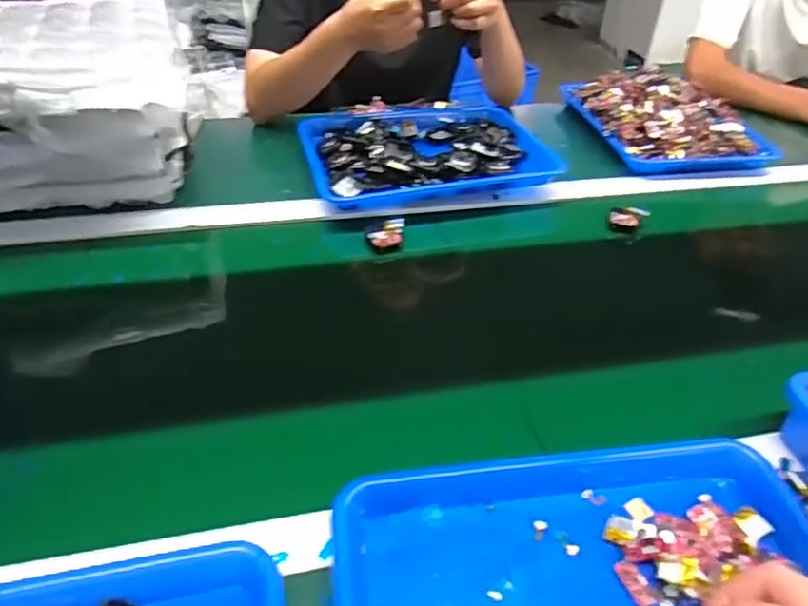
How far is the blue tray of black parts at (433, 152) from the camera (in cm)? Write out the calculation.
Opposite edges: (311, 177), (556, 153)
Actual size ≈ 35.5 cm
Size in the image = √((556 - 311)² + (177 - 153)²) = 246 px
Focal length ≈ 600 px
Depth = focal length × actual size / size in the image = 600 × 35.5 / 246 = 86.6 cm
